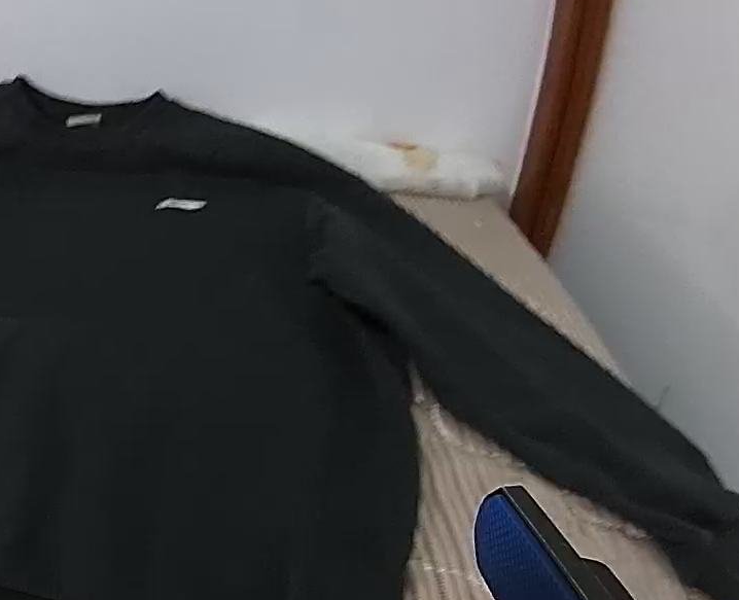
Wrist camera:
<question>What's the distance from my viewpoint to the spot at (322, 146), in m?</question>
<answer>0.713</answer>
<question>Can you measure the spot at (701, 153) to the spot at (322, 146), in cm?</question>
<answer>42.0</answer>
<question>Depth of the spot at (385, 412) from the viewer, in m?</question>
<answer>0.385</answer>
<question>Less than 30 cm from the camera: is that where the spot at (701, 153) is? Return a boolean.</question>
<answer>false</answer>
